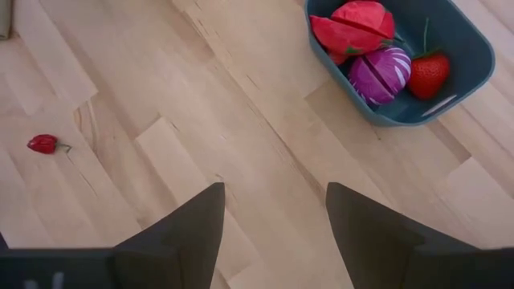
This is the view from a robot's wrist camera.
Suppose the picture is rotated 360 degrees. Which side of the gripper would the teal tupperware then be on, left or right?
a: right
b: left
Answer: a
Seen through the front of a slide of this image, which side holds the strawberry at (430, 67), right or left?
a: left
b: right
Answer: b
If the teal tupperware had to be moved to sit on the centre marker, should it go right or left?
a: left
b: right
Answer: a
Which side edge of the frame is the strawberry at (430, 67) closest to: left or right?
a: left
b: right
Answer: b
